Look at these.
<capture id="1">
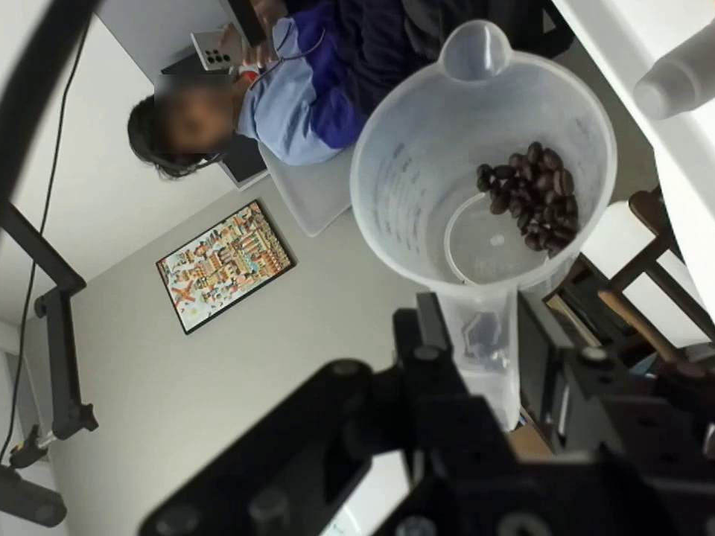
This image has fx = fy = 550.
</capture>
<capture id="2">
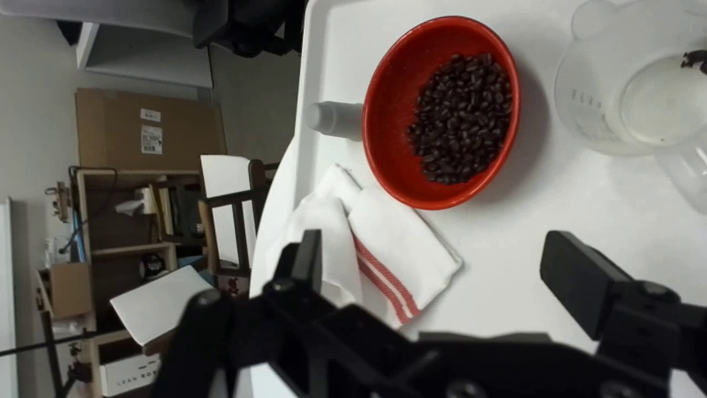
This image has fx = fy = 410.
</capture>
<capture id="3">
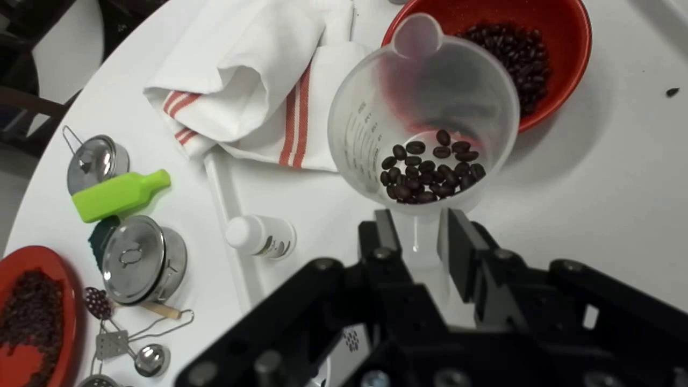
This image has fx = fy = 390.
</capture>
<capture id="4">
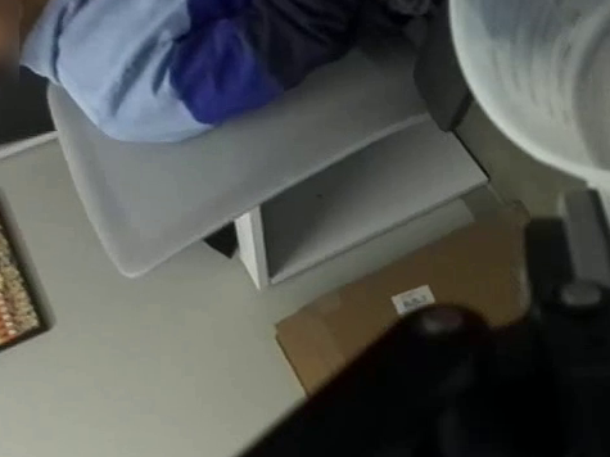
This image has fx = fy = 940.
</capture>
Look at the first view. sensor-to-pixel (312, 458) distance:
0.10 m.
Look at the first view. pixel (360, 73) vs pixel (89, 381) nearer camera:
Pixel (360, 73).
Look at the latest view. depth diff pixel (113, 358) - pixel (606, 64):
2.57 m.
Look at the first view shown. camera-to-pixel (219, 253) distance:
3.39 m.
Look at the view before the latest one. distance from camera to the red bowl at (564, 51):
0.32 m.
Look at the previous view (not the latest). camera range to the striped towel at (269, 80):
0.36 m.
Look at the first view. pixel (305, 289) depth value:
3.08 m.
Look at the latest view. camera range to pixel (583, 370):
0.11 m.
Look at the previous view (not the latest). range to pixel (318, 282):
0.11 m.
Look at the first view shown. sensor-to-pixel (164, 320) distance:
3.36 m.
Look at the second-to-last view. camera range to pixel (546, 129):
0.34 m.
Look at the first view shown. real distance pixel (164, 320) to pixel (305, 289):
0.95 m.
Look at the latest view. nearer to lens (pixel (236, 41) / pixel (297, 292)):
Pixel (236, 41).
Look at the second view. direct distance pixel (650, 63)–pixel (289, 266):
0.29 m.
